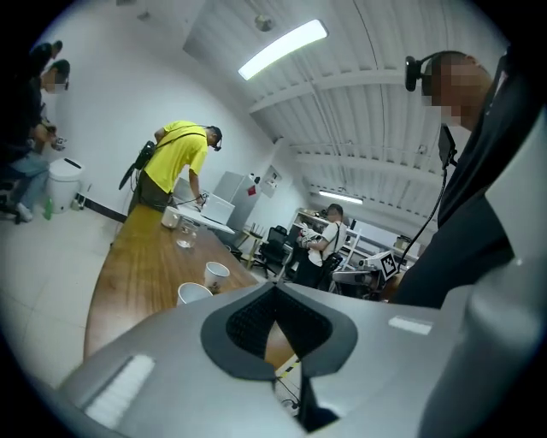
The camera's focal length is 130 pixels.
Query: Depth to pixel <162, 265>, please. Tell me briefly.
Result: Along the camera's viewing axis, pixel <162, 265> is 0.32m out.
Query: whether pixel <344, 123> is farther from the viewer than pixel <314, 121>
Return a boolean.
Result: False
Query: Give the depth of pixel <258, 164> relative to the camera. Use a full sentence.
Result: Relative to the camera, pixel <258, 164> sits at a depth of 2.59m.
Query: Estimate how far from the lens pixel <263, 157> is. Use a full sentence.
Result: Relative to the camera, pixel <263, 157> sits at a depth of 2.63m.
